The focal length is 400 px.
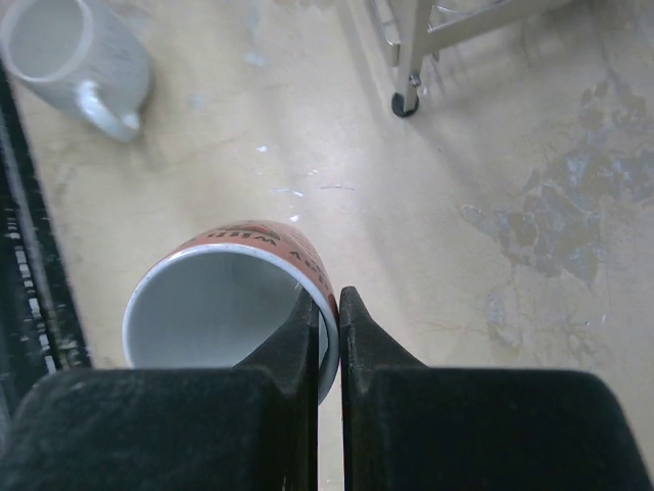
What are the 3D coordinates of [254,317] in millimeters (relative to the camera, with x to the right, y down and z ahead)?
(-36, 30, 181)

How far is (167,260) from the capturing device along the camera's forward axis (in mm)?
115

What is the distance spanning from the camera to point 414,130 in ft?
1.135

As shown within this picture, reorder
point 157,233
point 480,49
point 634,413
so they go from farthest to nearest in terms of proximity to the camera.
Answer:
point 157,233
point 480,49
point 634,413

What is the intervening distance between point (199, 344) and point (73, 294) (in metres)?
0.304

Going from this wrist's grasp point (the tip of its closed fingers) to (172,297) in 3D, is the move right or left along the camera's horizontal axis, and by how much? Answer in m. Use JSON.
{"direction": "left", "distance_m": 0.055}

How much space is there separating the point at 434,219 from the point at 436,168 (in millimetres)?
44

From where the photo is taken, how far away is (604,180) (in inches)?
12.56

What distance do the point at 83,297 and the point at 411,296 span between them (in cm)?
31.0

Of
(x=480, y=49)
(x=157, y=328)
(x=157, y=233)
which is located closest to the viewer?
(x=157, y=328)

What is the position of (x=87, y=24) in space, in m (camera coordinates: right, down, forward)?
(-0.189, -0.174, 0.303)

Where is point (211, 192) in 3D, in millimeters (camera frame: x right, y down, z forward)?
(-114, -54, 370)

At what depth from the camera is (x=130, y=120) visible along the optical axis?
0.347 m

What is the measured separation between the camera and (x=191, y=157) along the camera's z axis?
0.377m

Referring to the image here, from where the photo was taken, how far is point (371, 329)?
0.100 m

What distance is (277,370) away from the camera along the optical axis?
0.075 metres

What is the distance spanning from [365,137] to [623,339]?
26.3 centimetres

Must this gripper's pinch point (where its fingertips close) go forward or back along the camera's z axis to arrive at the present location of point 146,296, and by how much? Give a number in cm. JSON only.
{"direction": "back", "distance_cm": 2.8}

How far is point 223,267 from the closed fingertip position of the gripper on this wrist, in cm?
5.2

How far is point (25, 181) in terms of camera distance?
1.335ft

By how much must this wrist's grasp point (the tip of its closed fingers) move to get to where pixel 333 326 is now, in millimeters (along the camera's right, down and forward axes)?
(1, 7, -30)

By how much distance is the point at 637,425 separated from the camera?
30.1cm

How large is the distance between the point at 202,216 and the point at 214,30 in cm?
18.2

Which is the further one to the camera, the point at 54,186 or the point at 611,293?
the point at 54,186

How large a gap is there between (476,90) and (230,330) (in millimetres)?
292

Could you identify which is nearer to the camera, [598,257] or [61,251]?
[598,257]

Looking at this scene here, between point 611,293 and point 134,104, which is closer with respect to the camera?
point 611,293
